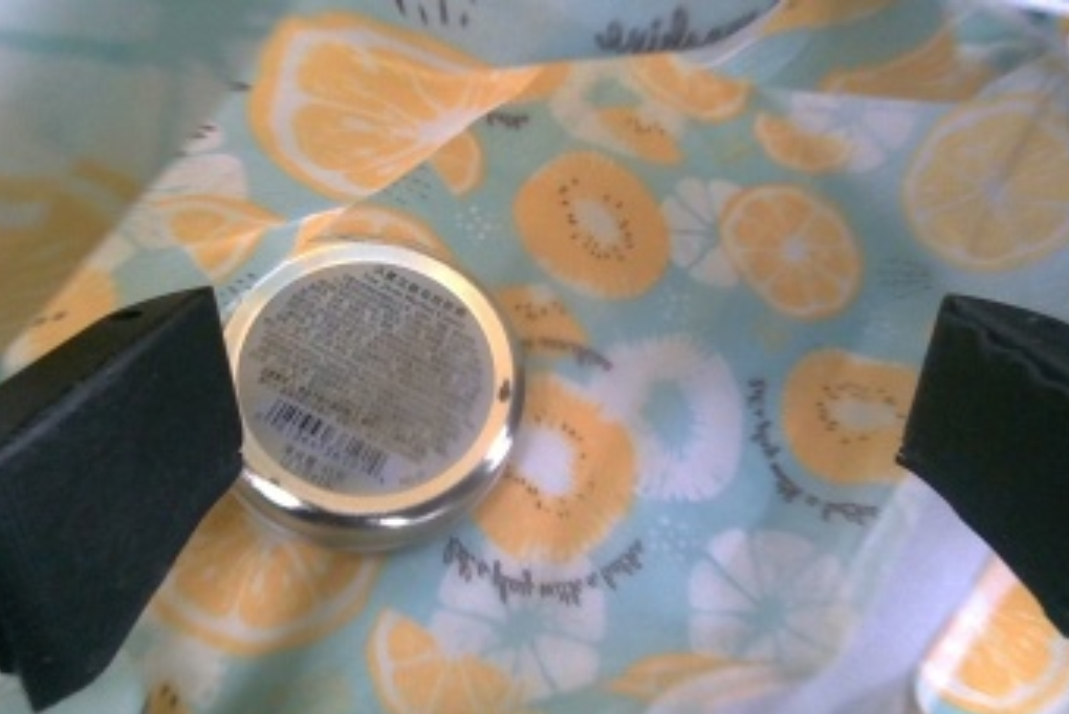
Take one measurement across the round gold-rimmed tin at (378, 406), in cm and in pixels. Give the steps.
Actual size ≈ 6.6 cm
Opposite edges: (365, 243), (390, 544)
Size in pixels = √((390 - 365)² + (544 - 243)²) = 302 px
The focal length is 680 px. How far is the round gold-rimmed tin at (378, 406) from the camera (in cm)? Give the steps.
Depth = focal length × actual size / size in pixels = 680 × 6.6 / 302 = 14.9 cm
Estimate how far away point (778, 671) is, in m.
0.163
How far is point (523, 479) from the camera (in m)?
0.164
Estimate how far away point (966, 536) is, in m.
0.190
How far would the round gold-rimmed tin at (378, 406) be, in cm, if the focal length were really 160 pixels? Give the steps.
Depth = focal length × actual size / size in pixels = 160 × 6.6 / 302 = 3.5 cm
